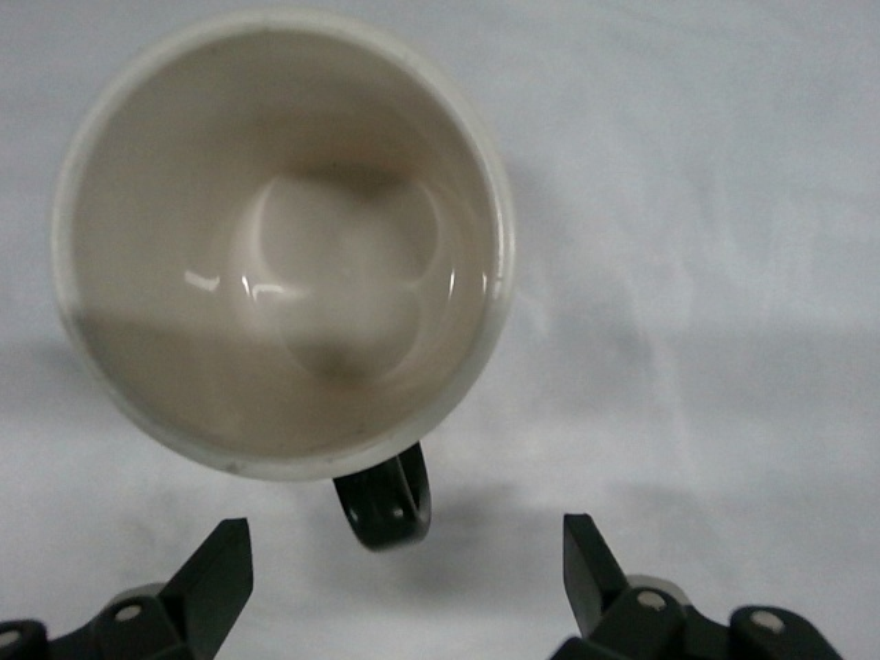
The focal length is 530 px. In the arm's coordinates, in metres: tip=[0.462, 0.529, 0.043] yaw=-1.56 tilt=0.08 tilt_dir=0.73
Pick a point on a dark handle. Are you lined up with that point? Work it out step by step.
Dark handle: at (385, 501)
Where the gripper would land: (416, 492)
Error right in the picture ≈ -0.001 m
Error up in the picture ≈ 0.022 m
Picture right, in the arm's axes = (cos(yaw), sin(yaw)) = (cos(-1.56), sin(-1.56)) = (0.011, -1.000)
Picture up, in the arm's axes = (-sin(yaw), cos(yaw)) = (1.000, 0.011)
Move = error right × picture right + error up × picture up = -0.001 × (0.011, -1.000) + 0.022 × (1.000, 0.011) = (0.022, 0.001) m
Goal = tip + move = (0.462, 0.529) + (0.022, 0.001) = (0.484, 0.530) m
Length of the move = √(0.022² + 0.001²) = 0.022 m
Lined up (within 0.02 m)? 0.022 ≥ 0.02, so no
